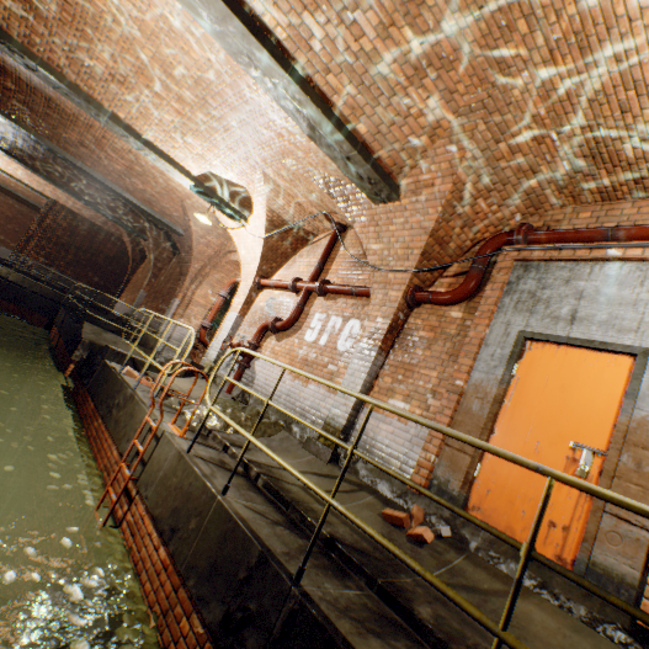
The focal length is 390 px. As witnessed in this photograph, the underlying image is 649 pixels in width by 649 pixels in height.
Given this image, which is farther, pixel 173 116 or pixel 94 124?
pixel 94 124

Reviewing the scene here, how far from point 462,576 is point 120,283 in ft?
73.4

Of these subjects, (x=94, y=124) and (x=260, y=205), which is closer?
(x=260, y=205)

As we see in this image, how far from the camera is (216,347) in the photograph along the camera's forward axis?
9.98 meters

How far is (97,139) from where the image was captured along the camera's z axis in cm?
1033

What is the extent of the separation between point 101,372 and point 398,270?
6417 millimetres

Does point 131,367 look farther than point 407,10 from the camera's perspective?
Yes

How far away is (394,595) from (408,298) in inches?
156

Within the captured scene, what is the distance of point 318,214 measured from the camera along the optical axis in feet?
27.7

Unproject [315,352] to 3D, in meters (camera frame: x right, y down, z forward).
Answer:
(-0.16, 0.52, 7.37)

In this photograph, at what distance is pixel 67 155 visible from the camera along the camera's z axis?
1145cm

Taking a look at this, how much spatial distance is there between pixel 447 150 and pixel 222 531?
15.8ft

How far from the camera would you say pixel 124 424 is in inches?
234

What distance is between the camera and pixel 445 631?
8.90ft

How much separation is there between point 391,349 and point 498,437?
216 centimetres

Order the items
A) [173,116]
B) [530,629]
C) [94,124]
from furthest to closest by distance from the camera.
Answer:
[94,124]
[173,116]
[530,629]

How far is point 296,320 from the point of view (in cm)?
822

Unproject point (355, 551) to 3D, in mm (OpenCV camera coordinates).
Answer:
(269, 1971, 3465)

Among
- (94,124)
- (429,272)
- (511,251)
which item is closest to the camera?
(511,251)

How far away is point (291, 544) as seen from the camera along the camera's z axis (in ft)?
10.6

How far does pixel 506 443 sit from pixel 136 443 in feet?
15.2

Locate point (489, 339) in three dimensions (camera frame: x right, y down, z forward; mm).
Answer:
(2065, 179, 4923)

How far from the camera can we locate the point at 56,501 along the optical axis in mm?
6689
